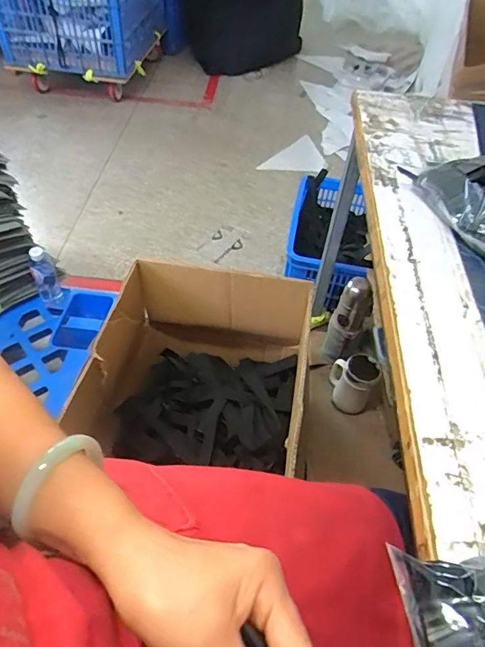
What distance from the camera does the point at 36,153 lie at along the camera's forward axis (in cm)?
199.1

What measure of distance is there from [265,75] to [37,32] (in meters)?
1.10

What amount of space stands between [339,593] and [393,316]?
0.846 ft

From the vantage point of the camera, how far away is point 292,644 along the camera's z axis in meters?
0.23

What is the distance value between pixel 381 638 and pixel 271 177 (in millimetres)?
1848

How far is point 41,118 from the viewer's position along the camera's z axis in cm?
213.2

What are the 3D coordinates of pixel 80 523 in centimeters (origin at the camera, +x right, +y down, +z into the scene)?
(-9.1, 11.2, 25.7)

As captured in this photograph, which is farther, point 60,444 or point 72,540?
point 60,444

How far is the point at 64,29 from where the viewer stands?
1991 mm

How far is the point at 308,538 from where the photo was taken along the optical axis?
14.71 inches

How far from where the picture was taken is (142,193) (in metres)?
1.81

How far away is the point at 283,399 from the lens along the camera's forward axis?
953 mm

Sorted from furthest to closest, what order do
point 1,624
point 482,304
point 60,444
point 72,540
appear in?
point 482,304
point 60,444
point 72,540
point 1,624

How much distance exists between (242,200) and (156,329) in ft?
3.31

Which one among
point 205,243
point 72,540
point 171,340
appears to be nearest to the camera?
point 72,540

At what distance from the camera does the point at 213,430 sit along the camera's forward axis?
3.073ft

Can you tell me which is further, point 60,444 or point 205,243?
point 205,243

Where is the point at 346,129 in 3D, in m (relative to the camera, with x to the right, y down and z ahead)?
(0.500, -0.932, 2.195)

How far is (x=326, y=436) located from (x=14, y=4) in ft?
7.08

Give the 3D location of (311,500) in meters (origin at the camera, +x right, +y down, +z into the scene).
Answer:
(0.061, 0.156, 0.404)

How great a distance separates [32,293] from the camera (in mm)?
1224

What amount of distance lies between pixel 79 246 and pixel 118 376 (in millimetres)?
753

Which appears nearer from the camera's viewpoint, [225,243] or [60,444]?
[60,444]
